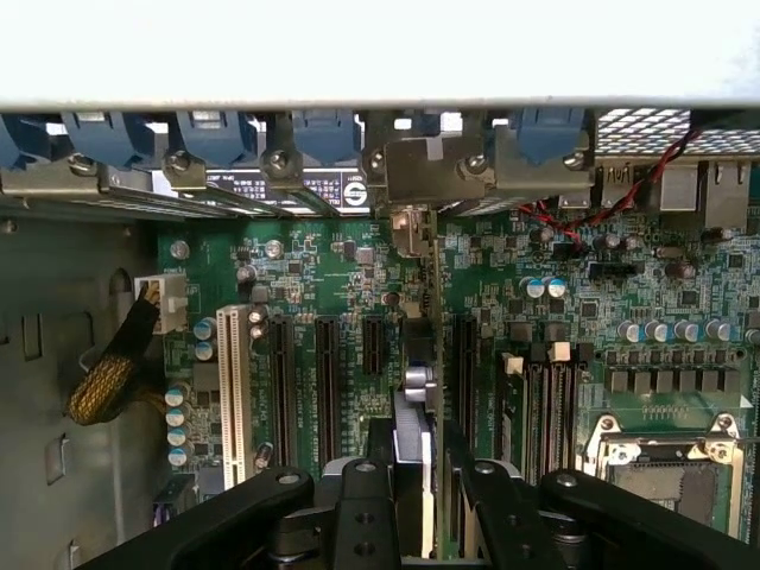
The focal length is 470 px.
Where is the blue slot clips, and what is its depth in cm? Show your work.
Location: (320, 130)
Endpoints: (295, 138), (360, 138)
Apparent span = 360 − 295 = 65 px
Real span ≈ 1.2 cm
Distance = focal length × real span / apparent span = 470 × 1.2 / 65 = 8.7 cm
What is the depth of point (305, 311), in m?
0.209
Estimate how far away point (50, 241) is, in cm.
14.9
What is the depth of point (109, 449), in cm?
18.2
